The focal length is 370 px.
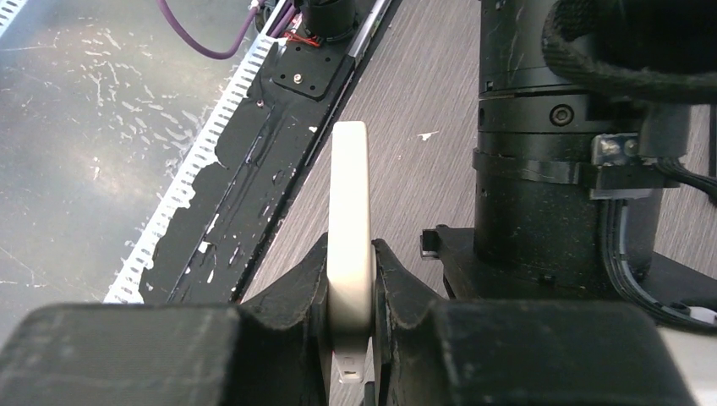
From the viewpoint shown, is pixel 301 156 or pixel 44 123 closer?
pixel 301 156

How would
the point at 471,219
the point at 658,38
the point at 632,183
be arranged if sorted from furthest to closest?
the point at 471,219, the point at 632,183, the point at 658,38

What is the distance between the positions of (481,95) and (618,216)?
0.057 meters

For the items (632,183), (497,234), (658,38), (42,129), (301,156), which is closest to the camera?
(658,38)

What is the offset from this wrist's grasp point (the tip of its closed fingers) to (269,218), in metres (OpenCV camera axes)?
(-0.097, -0.001, 0.252)

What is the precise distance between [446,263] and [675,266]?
77mm

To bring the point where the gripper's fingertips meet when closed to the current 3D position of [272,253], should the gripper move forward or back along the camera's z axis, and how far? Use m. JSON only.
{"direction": "forward", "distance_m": 0.243}

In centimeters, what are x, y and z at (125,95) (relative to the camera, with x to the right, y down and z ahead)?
(-29.3, -13.6, 45.2)

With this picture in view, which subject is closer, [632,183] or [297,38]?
[632,183]

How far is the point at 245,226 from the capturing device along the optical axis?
0.401m

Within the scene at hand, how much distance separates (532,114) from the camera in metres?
0.105

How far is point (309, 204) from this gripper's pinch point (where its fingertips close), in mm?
258

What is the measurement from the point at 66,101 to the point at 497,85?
1.795ft

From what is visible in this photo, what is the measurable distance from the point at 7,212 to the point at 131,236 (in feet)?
0.534

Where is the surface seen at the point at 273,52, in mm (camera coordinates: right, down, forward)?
(-107, -186, 446)

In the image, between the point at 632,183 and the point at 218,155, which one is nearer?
the point at 632,183

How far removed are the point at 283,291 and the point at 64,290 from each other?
0.443m

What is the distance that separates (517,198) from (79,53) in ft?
1.921

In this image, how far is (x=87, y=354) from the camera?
31mm

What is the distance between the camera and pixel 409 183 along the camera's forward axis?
0.397 metres

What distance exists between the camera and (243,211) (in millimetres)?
405

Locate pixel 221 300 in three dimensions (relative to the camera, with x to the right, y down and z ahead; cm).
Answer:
(-14.7, 10.2, 38.4)

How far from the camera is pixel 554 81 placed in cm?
10.0

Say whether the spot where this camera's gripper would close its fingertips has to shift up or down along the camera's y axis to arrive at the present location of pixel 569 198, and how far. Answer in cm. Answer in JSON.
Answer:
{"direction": "up", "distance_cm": 1.9}

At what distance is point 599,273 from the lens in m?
0.106

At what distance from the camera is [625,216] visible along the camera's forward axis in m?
0.101

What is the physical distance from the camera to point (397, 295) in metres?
0.087
